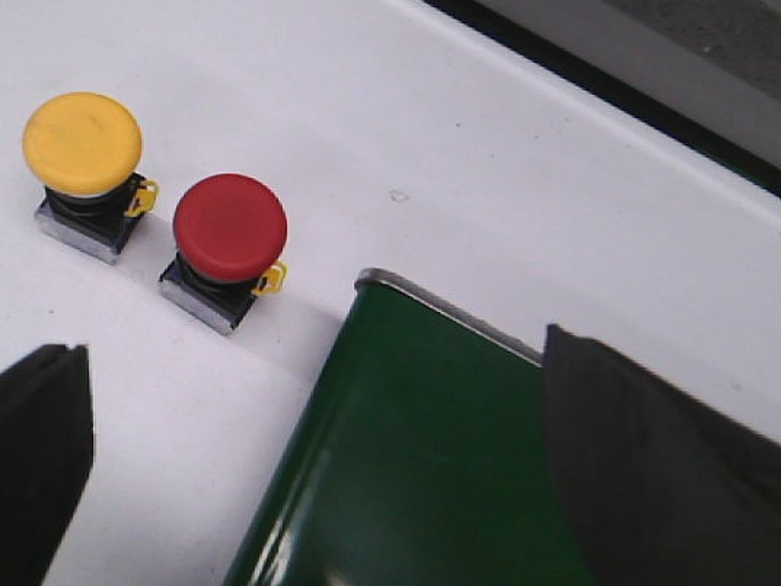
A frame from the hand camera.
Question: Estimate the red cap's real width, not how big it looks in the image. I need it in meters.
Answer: 0.039 metres

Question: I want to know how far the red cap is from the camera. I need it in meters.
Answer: 0.243 metres

